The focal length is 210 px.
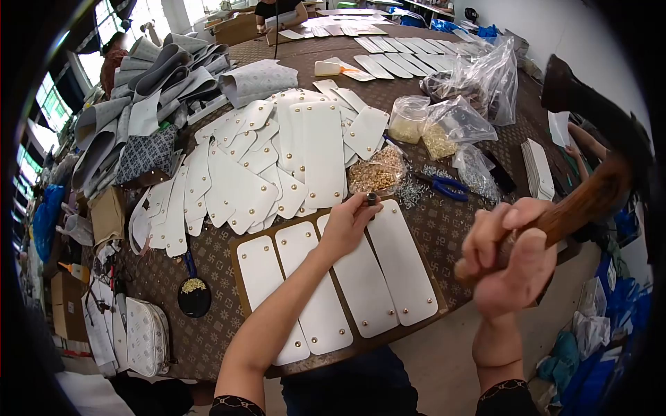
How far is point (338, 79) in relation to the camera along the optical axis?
74.2 cm

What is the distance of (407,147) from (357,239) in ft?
1.119

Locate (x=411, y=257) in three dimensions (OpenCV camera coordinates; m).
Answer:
(0.152, 0.091, 0.414)

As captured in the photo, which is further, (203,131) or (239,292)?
(203,131)

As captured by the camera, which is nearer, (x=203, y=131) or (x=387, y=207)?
(x=387, y=207)

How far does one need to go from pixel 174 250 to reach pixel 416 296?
582mm

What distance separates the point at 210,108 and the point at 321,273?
76.2 centimetres

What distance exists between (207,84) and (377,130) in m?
0.716

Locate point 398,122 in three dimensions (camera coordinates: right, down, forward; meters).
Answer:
(0.175, -0.263, 0.557)

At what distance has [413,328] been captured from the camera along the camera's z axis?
361mm

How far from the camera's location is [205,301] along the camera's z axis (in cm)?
38.7

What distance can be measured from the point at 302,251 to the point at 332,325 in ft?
0.538

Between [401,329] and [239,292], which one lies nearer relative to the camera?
[401,329]

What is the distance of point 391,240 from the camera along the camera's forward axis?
0.433 metres

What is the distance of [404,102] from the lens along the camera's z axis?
1.588ft

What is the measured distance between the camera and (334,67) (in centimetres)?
71.1

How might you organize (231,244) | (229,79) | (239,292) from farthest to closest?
(229,79) → (231,244) → (239,292)

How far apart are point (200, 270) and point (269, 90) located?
0.619m

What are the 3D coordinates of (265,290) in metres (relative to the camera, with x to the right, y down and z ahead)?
(-0.146, 0.156, 0.395)

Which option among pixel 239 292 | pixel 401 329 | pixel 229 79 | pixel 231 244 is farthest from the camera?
pixel 229 79

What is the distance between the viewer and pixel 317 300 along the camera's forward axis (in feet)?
1.268

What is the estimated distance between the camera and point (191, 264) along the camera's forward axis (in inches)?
16.69

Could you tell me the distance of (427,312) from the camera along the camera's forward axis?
362 millimetres
